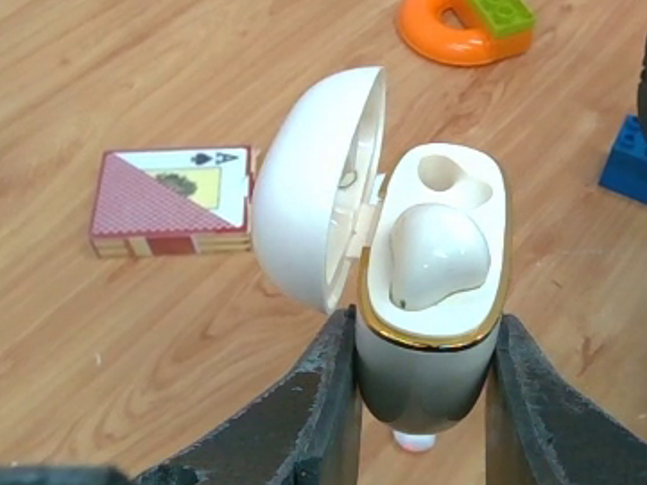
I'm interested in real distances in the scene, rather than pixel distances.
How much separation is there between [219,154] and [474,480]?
244mm

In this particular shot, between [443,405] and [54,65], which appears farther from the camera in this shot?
[54,65]

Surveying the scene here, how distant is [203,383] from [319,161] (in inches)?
13.09

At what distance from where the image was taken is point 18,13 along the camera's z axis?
0.599 meters

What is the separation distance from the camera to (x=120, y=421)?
41.8 cm

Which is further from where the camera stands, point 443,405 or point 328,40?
point 328,40

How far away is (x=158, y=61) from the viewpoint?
0.564 metres

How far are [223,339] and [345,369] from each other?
0.332 m

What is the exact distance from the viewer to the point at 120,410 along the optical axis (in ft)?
1.383

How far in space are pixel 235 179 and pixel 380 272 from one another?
1.207 feet

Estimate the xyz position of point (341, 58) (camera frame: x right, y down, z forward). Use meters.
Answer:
(0.014, -0.132, 0.558)

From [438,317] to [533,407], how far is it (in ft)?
0.066

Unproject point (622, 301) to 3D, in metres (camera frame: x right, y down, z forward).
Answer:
(0.175, 0.035, 0.435)

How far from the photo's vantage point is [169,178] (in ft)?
1.570

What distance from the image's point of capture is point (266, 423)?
94 mm

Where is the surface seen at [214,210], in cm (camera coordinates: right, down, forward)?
(-6.1, -1.9, 46.4)

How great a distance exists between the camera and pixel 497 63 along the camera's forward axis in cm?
54.8

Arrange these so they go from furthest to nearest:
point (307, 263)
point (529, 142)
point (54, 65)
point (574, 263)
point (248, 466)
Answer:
point (54, 65) > point (529, 142) > point (574, 263) > point (307, 263) > point (248, 466)

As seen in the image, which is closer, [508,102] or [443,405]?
[443,405]

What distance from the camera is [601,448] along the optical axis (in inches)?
3.24

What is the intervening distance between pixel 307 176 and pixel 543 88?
0.462 meters

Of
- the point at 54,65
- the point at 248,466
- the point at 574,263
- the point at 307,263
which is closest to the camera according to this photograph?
the point at 248,466

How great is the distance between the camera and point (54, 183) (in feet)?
1.670
